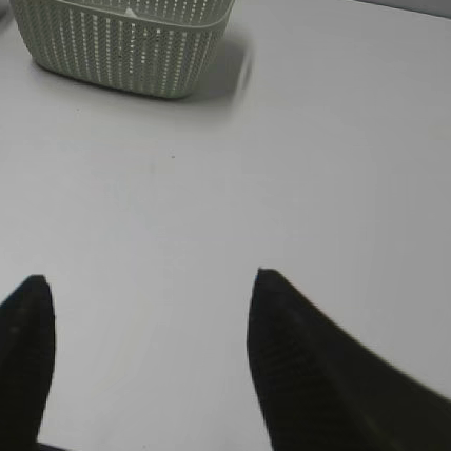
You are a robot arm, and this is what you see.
Gripper direction (vertical, image) to get away from the basket at (128, 19): down.
Best lateral move for the gripper to clear the basket at (128, 19): right.
